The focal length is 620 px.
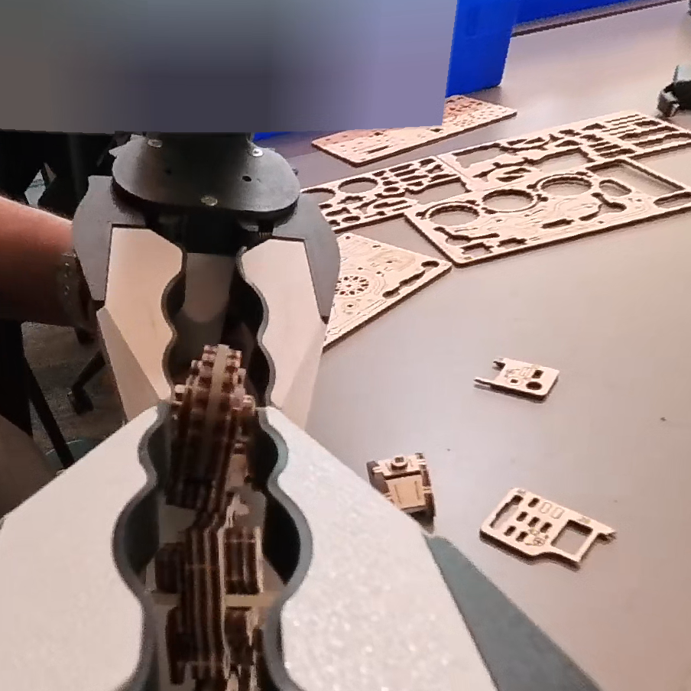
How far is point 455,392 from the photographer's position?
0.322 m

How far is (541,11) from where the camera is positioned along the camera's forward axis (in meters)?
0.956

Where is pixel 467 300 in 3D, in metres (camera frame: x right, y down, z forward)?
(0.066, -0.021, 0.396)

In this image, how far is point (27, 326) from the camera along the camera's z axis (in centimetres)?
190.1

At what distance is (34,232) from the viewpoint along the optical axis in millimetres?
329

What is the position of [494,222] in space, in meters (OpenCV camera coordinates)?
(0.093, -0.076, 0.471)

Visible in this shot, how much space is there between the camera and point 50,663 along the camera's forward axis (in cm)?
6.1

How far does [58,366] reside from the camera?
1671 millimetres

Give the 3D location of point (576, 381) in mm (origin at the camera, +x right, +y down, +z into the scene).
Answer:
(105, 22, 324)

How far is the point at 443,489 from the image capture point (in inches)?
10.50

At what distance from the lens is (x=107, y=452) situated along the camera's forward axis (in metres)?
0.105

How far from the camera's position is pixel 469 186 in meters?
0.525
